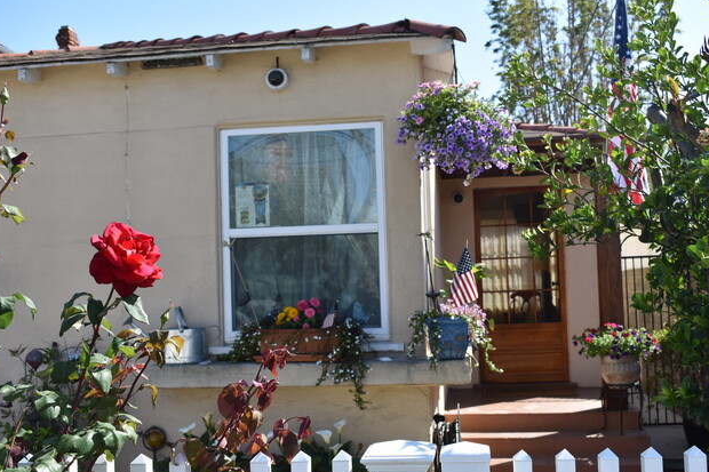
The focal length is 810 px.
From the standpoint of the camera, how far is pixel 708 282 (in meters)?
3.60

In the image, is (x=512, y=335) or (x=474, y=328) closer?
(x=474, y=328)

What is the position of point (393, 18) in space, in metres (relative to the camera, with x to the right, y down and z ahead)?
(0.29, -1.59, 5.89)

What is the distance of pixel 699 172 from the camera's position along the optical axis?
3.57 meters

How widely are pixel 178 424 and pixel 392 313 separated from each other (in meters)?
1.83

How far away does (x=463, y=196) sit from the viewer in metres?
10.3

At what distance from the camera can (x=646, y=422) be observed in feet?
31.2

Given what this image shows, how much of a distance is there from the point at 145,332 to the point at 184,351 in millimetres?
515

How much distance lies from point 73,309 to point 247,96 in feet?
11.8

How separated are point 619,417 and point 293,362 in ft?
11.8

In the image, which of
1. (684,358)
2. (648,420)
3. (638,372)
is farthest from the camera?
(648,420)

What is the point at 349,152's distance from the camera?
6.06 meters

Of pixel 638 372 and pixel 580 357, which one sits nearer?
pixel 638 372

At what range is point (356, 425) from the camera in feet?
19.2

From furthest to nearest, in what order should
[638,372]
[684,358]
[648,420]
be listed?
1. [648,420]
2. [638,372]
3. [684,358]

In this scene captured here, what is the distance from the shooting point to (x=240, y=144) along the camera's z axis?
6.18 metres

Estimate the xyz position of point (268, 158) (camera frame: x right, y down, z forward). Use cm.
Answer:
(-66, -59, 615)

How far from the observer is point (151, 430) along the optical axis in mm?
6065

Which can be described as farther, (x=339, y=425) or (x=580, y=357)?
(x=580, y=357)

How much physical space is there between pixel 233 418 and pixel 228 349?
10.1 ft

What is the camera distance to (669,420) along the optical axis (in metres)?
9.92

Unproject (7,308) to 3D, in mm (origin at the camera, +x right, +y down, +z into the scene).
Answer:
(-1082, 225, 2517)

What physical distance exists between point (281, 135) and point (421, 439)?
2.48 m
